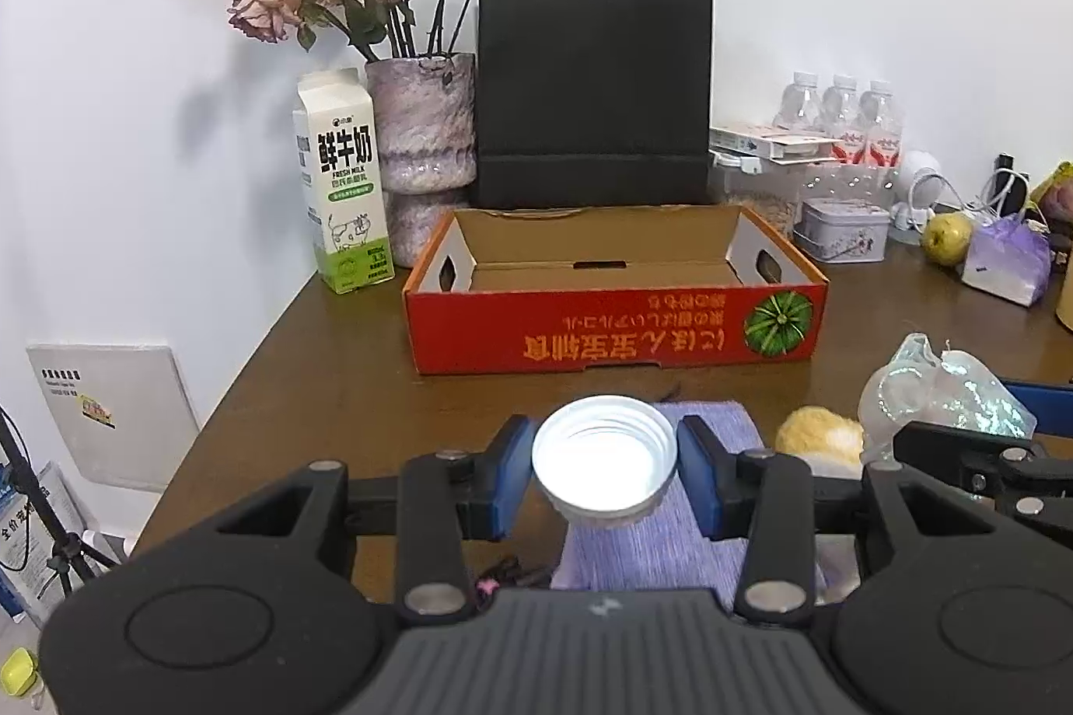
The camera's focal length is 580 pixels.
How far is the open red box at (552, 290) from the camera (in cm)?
44.2
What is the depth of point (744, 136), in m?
0.643
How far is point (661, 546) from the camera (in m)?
0.214
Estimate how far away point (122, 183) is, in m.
0.640
